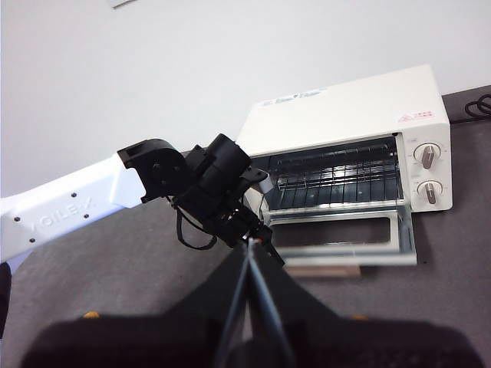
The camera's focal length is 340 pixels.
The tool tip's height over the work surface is 417mm.
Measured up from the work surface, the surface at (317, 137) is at 202mm.
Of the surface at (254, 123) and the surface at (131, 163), the surface at (254, 123) is lower.
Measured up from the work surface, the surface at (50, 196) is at 357mm.
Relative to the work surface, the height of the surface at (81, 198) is 342mm.
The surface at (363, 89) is 201mm above the work surface.
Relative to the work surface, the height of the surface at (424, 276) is 0mm.
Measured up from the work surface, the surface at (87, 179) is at 356mm.
